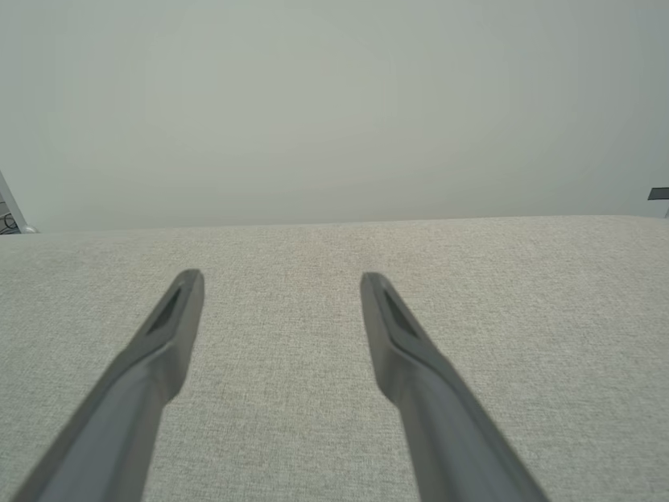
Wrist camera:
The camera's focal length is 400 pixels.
Is the surface at column 361, row 51 further back in the scene than the surface at column 111, row 275?
yes
How far is the surface at column 481, row 92 from the surface at column 377, row 288, in millimetres?
567 mm
The surface at column 377, row 288 further away than the surface at column 481, row 92?
no
Which is the far one, the surface at column 182, row 41 or the surface at column 470, row 216?
the surface at column 470, row 216
From the camera, how far is the surface at column 170, row 168, in millimetres?
659 mm
The surface at column 170, row 168 and the surface at column 182, row 41: distance, in millimetres?
210 mm
